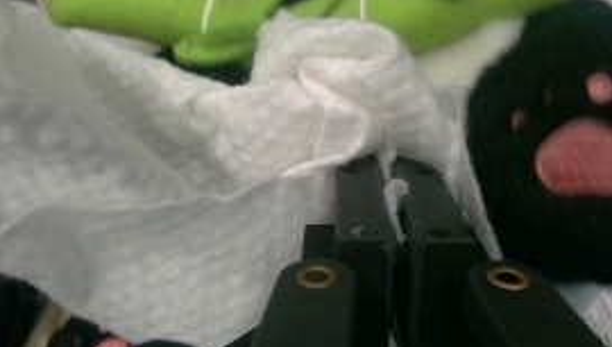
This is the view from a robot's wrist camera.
Guess how far the spot at <431, 178> is from the lens.
About 3.8 in
Find how much deeper the spot at <255, 119> is than the spot at <368, 327> in this image.
About 1.1 in
In this picture, how far from the camera is the spot at <386, 255>?
About 3.0 in
How far away from the viewer does the spot at <531, 230> sit?
About 4.3 in
